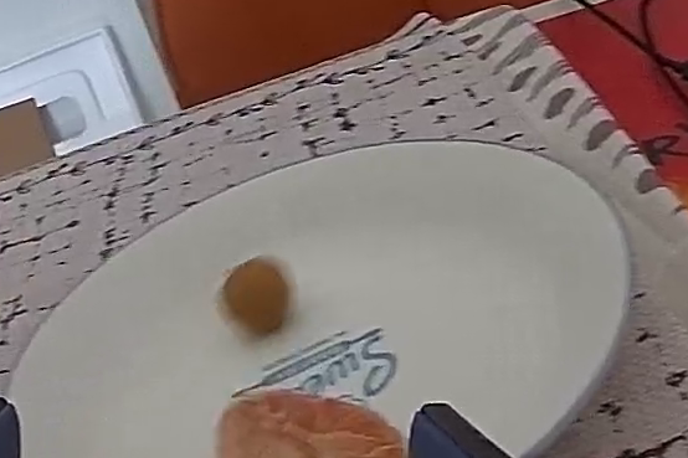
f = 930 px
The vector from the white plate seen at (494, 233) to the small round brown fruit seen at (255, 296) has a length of 3.5 in.
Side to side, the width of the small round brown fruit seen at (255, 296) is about 1.1 in.
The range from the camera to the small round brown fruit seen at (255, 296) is 13.2 in.
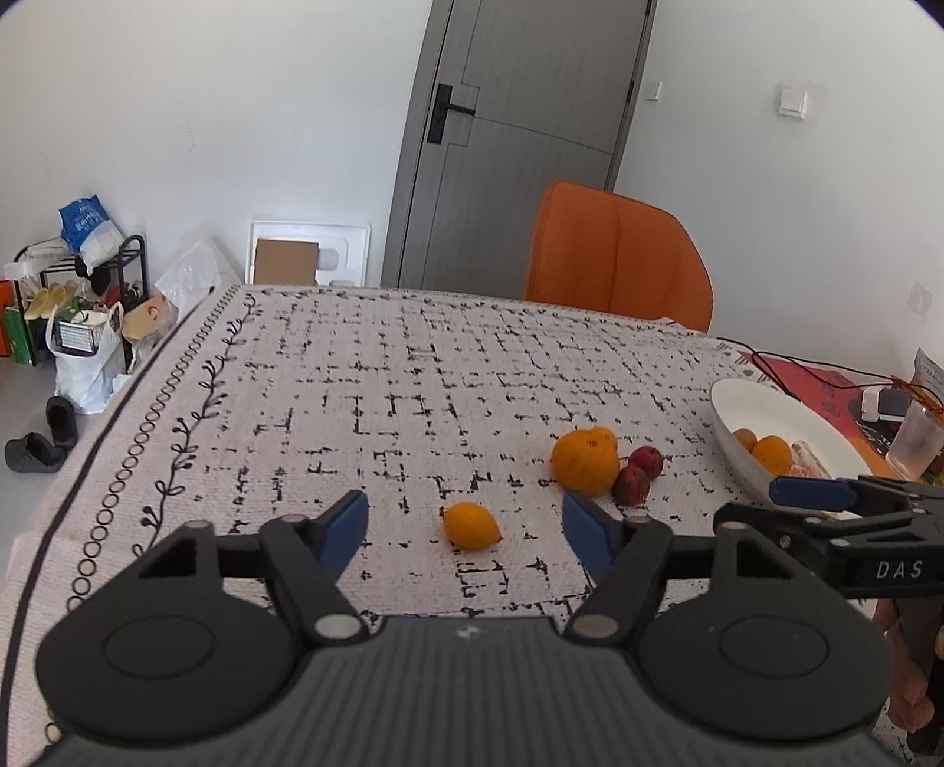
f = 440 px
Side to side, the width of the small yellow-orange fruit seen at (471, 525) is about 1.0 in.
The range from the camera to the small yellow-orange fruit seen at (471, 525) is 8.1 in.
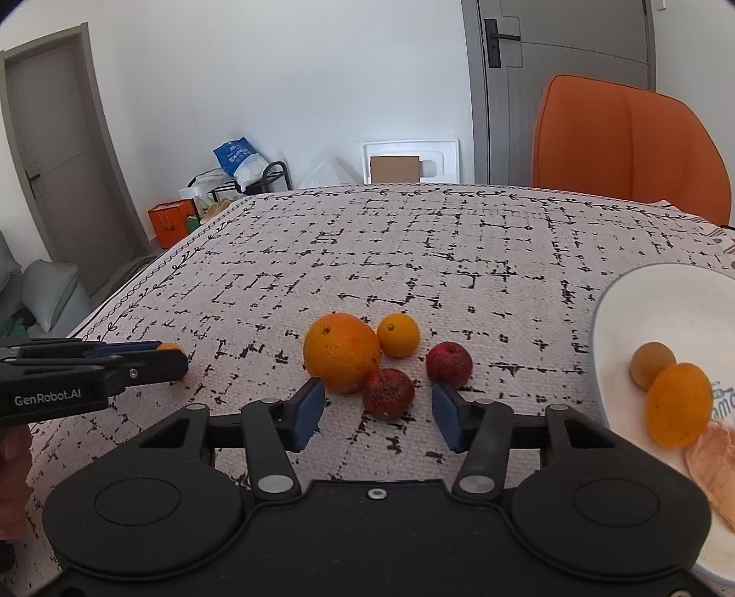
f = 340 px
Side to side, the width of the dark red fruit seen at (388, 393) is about 0.9 in.
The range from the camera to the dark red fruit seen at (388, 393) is 6.1 in.
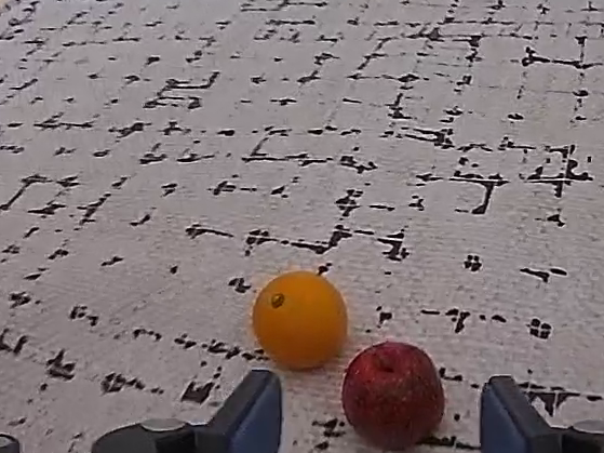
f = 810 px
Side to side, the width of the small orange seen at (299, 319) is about 1.0 in.
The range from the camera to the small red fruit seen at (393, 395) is 7.0 in.
